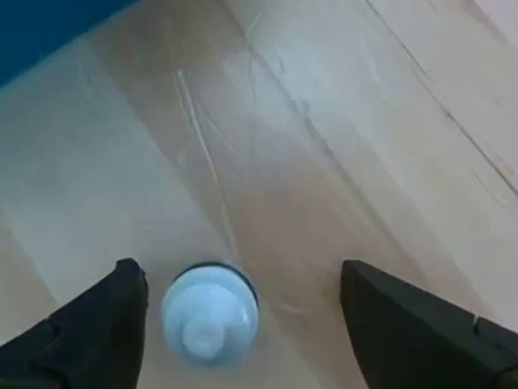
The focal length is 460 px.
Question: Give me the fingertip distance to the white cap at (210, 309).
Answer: 3.2 centimetres.

